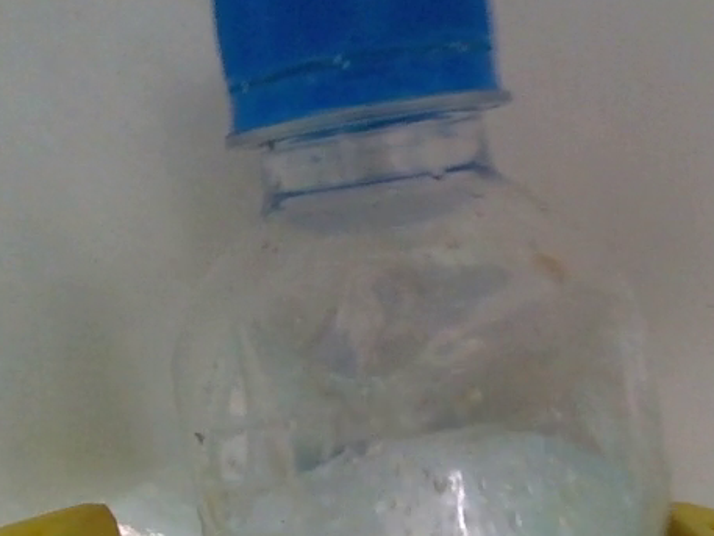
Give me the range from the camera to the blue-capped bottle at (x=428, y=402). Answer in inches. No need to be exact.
3

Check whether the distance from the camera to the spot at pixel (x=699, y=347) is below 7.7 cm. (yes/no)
No

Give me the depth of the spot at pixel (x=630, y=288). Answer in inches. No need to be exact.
4

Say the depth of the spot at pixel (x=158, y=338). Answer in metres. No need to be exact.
0.10

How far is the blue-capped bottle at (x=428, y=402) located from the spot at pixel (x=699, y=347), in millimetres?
71

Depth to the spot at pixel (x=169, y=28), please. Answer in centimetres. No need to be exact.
9

